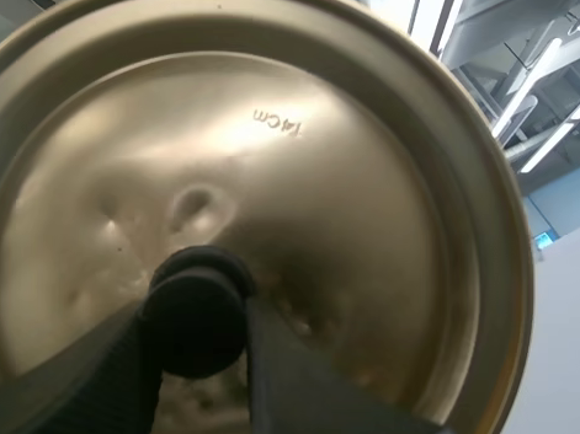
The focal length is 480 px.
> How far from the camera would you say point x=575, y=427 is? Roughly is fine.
The camera is 47 centimeters from point x=575, y=427.
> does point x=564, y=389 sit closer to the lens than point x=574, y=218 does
Yes.
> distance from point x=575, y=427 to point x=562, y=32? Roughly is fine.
About 162 centimeters, straight-line.
